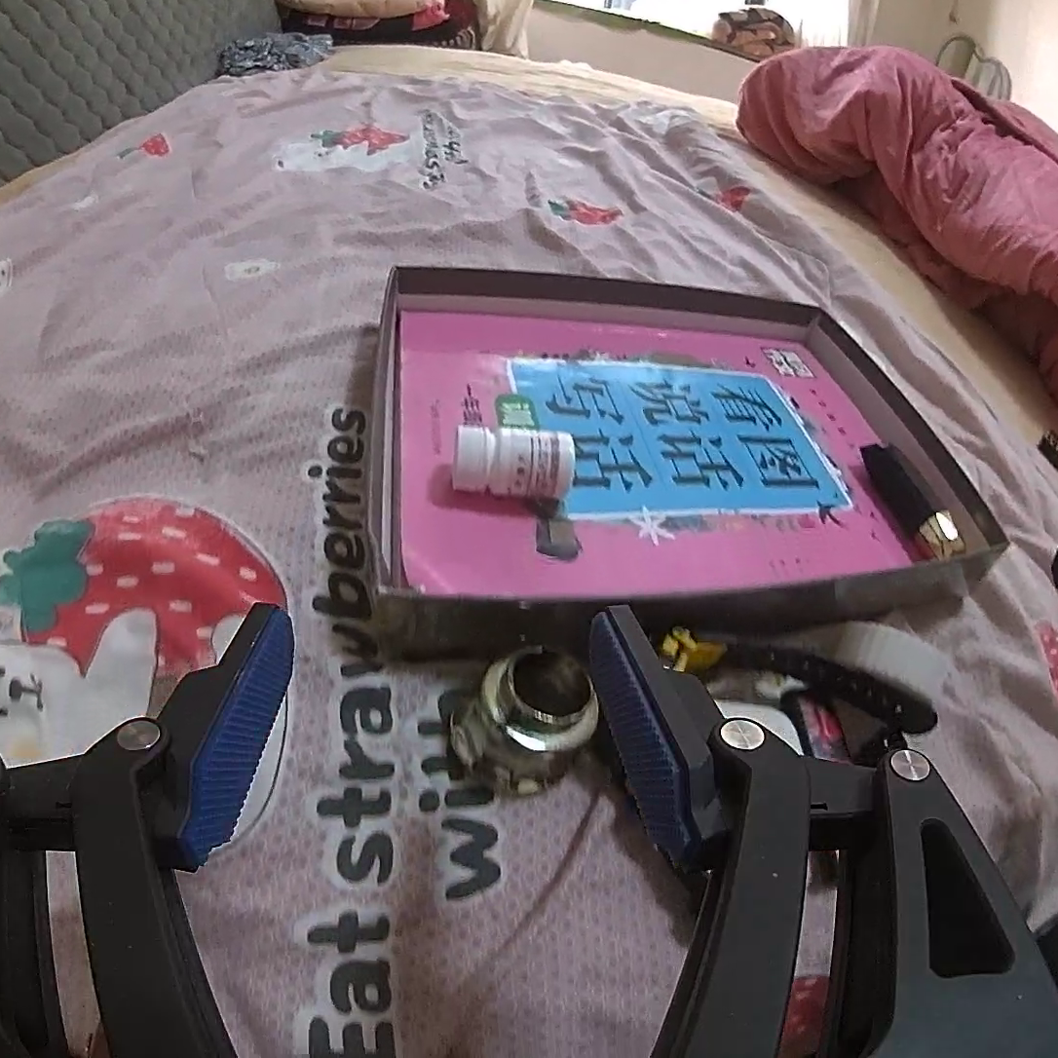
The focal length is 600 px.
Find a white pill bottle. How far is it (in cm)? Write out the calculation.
Location: (503, 462)
Edge pixels: (454, 459), (574, 467)
Span in the image = sqrt((574 - 454)^2 + (467 - 459)^2) = 120 px
Actual span: about 4.7 cm
Depth = focal length * actual span / span in the image = 600 * 4.7 / 120 = 23.5 cm
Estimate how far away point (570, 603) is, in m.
0.177
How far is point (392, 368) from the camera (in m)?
0.298
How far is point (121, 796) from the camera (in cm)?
6.0
